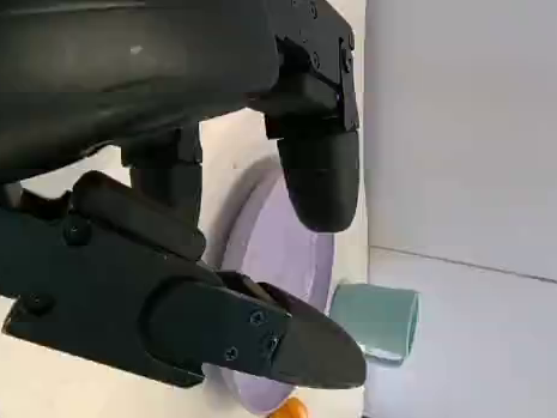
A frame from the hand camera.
How long would a straight line from pixel [404, 243] to pixel [539, 145] be?
A. 12 centimetres
B. 23 centimetres
=> B
Find the distance between pixel [425, 320] and the camera.
A. 262 centimetres
B. 139 centimetres
C. 492 centimetres
D. 74 centimetres
=> D
pixel [355, 302] or pixel [381, 374] nearer to camera
A. pixel [381, 374]
B. pixel [355, 302]
=> B
camera to pixel [404, 243] longer than camera to pixel [109, 171]?
A. No
B. Yes
=> B
How far does pixel [539, 145] lie from the point of view of this shot?
A. 12 centimetres
B. 26 centimetres
C. 6 centimetres
D. 55 centimetres
=> D
